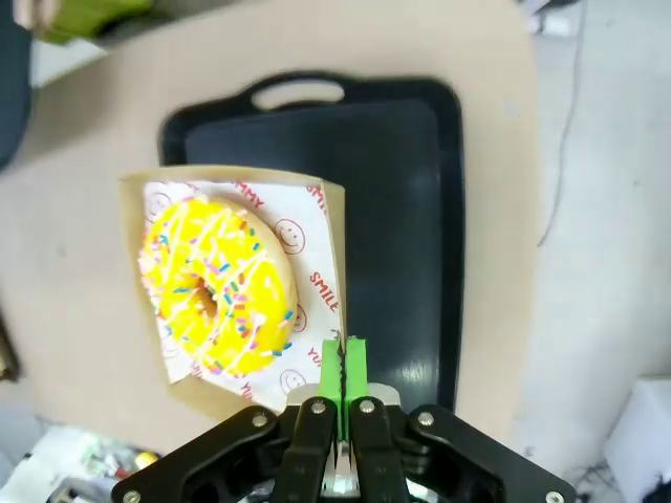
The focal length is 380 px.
* **closest between the spot at pixel (72, 280) and the spot at pixel (20, 334):** The spot at pixel (72, 280).
* **farther item, the spot at pixel (360, 155) vs the spot at pixel (546, 345):** The spot at pixel (546, 345).
* **the spot at pixel (52, 330) depth estimate:** 0.482m.
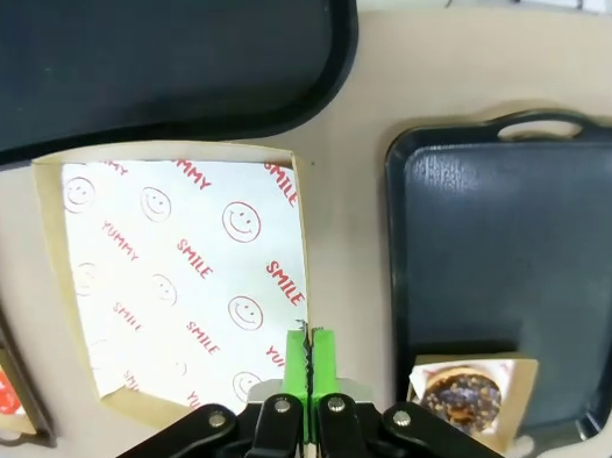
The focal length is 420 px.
* **closest between the spot at pixel (54, 338) and the spot at pixel (457, 84):** The spot at pixel (457, 84).
* **the spot at pixel (45, 54) depth estimate:** 0.349m.
